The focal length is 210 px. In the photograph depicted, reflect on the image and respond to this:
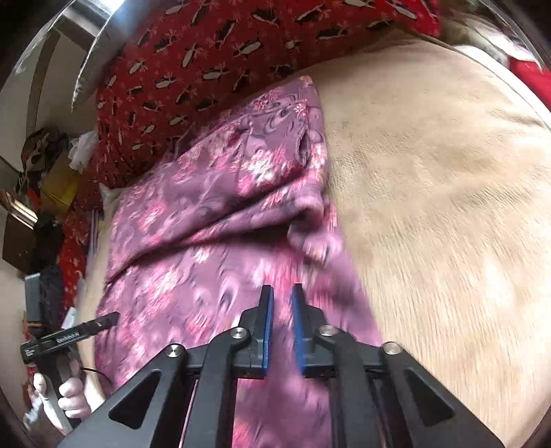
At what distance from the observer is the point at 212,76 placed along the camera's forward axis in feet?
0.960

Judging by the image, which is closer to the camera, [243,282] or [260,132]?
[243,282]

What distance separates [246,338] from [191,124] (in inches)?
17.94

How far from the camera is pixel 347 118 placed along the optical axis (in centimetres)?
15.3

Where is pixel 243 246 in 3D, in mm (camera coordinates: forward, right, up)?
(144, -24, -9)

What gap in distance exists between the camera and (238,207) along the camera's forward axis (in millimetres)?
147

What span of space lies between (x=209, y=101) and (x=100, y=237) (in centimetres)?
59.6

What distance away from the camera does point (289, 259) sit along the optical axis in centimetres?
12.5

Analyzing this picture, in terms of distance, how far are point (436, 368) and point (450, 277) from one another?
0.049m

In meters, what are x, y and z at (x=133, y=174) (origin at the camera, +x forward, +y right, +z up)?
(0.508, -0.439, 0.179)

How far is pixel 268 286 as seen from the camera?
11.5 centimetres

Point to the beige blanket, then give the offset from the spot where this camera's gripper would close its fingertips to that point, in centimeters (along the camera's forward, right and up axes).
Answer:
[447, 206], offset (-3.5, 9.8, 5.3)

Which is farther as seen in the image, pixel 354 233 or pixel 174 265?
pixel 174 265

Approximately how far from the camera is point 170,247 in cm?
18.3

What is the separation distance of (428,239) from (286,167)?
97 millimetres

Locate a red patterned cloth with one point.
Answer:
(206, 51)

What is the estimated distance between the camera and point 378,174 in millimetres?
123

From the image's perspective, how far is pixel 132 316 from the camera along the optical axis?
0.575ft
